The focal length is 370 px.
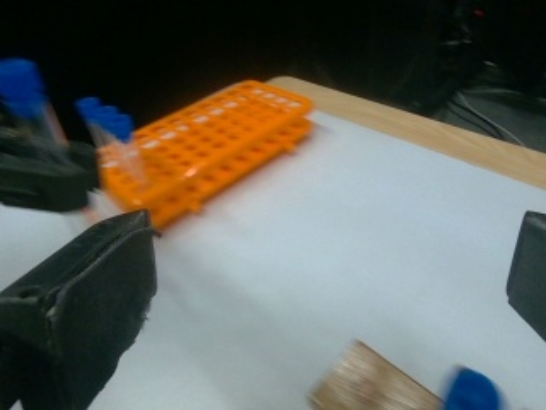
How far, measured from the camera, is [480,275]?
280 millimetres

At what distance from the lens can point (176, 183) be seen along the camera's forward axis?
1.148 feet

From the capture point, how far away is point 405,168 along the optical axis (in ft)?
1.293

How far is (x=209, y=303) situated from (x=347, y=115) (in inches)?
13.78

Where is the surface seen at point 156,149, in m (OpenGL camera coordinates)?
(-0.123, 0.059, -0.400)

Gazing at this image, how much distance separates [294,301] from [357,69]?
1441 mm

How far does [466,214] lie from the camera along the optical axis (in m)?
0.331

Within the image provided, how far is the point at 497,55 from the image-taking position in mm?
1728

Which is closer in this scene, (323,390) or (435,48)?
(323,390)

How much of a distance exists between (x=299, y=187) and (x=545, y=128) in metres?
1.573

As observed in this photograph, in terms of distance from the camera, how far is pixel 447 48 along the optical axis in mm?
1558

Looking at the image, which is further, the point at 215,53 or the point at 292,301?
the point at 215,53

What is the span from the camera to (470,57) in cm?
172.7

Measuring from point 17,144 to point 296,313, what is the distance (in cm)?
20.3

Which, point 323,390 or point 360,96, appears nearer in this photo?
point 323,390

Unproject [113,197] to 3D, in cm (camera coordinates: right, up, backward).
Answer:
(-15.1, 0.7, -36.1)

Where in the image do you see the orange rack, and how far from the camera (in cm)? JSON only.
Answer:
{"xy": [222, 140], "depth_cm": 39.3}

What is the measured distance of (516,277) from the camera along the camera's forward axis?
0.080m
